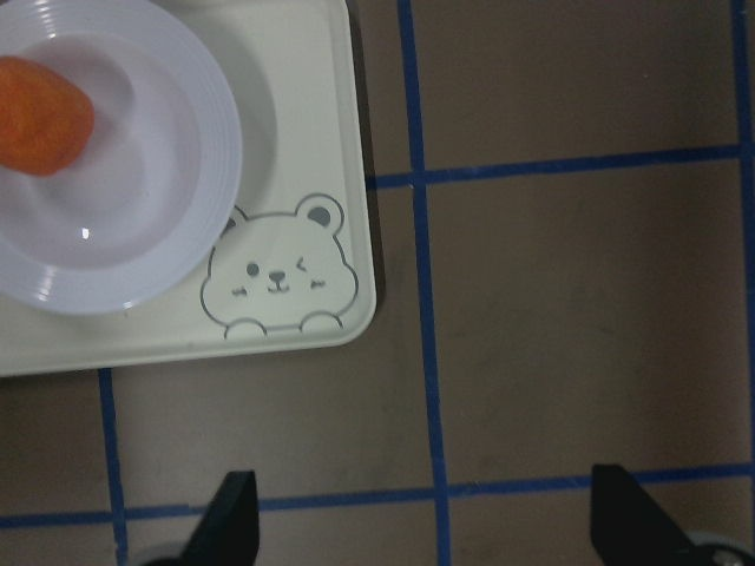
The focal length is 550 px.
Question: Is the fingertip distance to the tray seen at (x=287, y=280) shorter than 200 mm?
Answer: no

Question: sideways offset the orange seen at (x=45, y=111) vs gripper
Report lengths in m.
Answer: 0.224 to the left

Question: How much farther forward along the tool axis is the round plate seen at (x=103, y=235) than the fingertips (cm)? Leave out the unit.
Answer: 25.3

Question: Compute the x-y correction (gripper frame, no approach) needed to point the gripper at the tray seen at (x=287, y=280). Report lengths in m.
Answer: 0.081 to the left, 0.032 up

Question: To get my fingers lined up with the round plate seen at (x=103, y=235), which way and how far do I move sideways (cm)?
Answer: 21.7 to the left

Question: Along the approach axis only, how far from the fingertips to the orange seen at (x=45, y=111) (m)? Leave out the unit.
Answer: 0.201

